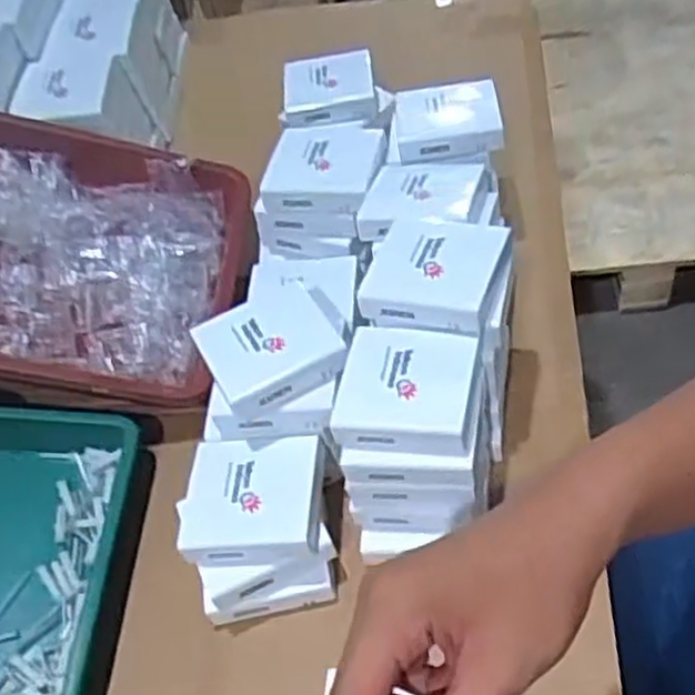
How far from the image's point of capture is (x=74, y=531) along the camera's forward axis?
616mm

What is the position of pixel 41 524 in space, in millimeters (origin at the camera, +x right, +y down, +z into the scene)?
(-217, 131, 624)

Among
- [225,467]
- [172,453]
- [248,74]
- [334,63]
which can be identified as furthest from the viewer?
[248,74]

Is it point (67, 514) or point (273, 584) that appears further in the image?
point (67, 514)

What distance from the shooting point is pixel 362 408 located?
0.526 metres

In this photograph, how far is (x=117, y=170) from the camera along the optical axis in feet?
2.579

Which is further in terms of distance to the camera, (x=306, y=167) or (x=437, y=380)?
(x=306, y=167)

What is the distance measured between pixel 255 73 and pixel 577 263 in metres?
0.749

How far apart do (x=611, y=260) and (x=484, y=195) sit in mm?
975

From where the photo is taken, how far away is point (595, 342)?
5.181 ft

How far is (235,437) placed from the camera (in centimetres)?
58.0

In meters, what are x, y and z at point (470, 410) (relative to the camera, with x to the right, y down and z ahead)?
(0.078, 0.040, 0.517)

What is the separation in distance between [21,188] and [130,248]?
0.325ft

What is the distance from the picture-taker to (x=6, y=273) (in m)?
0.714

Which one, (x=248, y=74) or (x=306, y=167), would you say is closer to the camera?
(x=306, y=167)

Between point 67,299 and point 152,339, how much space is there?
0.229 ft

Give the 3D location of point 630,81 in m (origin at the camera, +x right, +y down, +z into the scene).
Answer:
(0.649, -0.597, 1.923)

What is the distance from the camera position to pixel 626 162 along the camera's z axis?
68.74 inches

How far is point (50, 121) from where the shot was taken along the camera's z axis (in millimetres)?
773

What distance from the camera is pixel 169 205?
2.562 ft

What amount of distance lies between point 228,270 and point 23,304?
0.589 ft

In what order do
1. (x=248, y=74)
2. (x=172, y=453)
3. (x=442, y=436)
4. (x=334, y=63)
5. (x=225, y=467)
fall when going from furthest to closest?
(x=248, y=74)
(x=334, y=63)
(x=172, y=453)
(x=225, y=467)
(x=442, y=436)

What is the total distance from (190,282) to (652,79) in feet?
5.042
